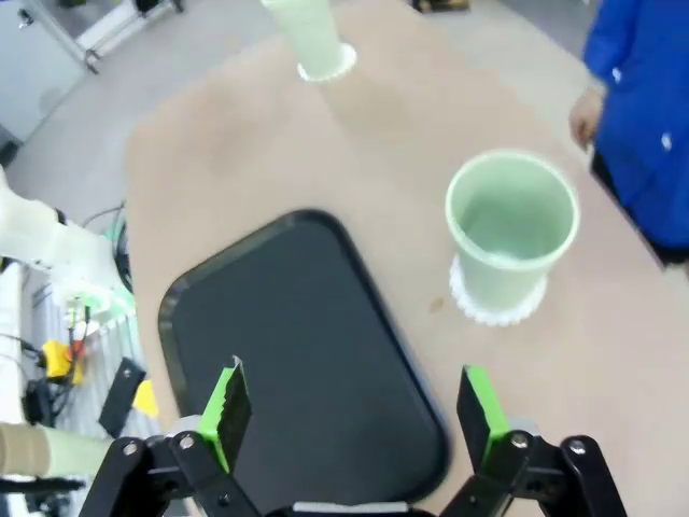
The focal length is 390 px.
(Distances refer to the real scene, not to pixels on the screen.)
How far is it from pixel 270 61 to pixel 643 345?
27.03 inches

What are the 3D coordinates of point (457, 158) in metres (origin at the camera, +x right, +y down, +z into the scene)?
(0.125, -0.128, 0.435)

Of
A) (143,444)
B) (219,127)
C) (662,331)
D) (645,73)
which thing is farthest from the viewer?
(219,127)

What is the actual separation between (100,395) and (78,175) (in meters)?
2.289

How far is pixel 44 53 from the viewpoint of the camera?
2428 mm

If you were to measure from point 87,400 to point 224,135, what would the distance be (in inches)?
22.97

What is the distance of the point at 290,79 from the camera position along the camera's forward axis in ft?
1.890

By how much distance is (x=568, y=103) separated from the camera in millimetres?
1389

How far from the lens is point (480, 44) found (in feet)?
5.457

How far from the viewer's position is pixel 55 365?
600mm

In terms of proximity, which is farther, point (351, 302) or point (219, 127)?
point (219, 127)

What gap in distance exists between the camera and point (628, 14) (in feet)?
1.128

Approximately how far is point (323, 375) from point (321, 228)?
0.162m

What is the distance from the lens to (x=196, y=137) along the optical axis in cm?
58.4

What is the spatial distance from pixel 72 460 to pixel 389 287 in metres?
0.583

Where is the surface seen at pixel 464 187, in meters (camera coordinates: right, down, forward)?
(0.079, -0.056, 0.259)

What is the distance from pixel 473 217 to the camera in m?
0.300

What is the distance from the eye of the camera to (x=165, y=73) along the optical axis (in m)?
2.328

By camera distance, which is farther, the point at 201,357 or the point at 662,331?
the point at 201,357

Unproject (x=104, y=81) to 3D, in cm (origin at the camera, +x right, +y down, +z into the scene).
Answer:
(-214.9, -164.2, 268.0)

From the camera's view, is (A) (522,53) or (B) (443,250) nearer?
(B) (443,250)

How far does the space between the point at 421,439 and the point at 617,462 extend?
19.4cm

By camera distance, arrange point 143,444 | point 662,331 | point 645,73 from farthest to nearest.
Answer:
point 645,73
point 662,331
point 143,444
